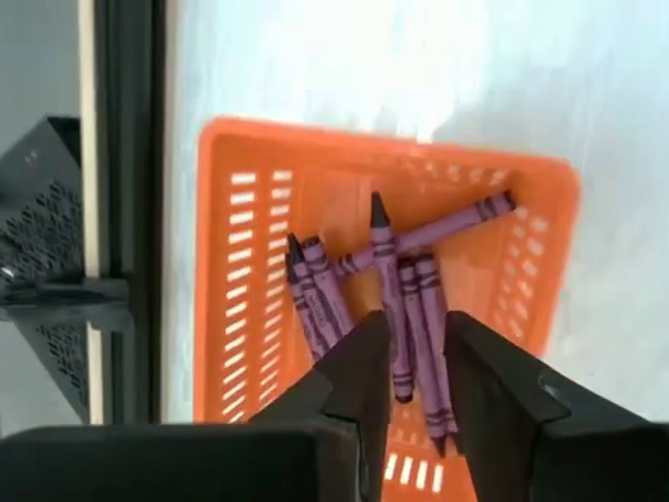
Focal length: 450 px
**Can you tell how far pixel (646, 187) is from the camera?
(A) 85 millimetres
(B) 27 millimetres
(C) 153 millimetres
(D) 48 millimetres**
(C) 153 millimetres

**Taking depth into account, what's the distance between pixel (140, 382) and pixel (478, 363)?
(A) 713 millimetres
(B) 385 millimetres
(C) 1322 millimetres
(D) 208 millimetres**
(D) 208 millimetres

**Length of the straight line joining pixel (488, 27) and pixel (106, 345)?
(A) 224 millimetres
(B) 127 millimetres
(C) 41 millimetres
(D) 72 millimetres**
(A) 224 millimetres

